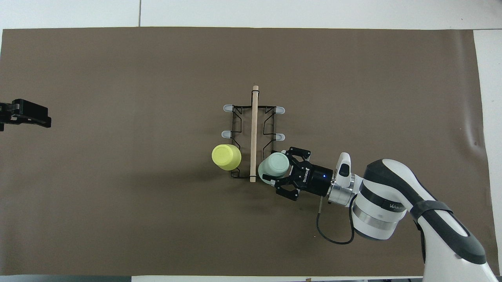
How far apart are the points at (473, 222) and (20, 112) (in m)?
1.171
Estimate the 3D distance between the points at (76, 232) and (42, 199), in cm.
15.2
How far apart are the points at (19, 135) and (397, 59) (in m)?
1.250
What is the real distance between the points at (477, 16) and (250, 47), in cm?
78.3
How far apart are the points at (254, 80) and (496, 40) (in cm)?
81.9
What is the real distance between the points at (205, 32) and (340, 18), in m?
0.459
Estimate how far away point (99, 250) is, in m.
0.812
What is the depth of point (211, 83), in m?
0.881
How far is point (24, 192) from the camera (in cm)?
84.1
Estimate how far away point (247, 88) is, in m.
0.872
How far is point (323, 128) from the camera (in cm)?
86.4
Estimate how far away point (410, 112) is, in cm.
87.1
